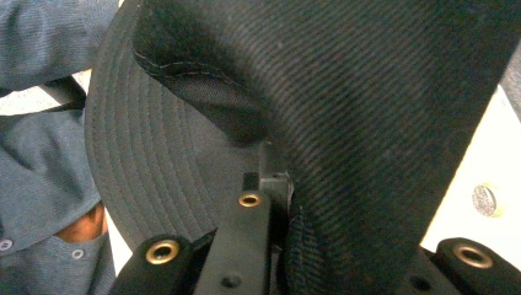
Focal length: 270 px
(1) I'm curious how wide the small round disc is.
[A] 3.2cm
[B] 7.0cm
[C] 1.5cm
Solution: [A]
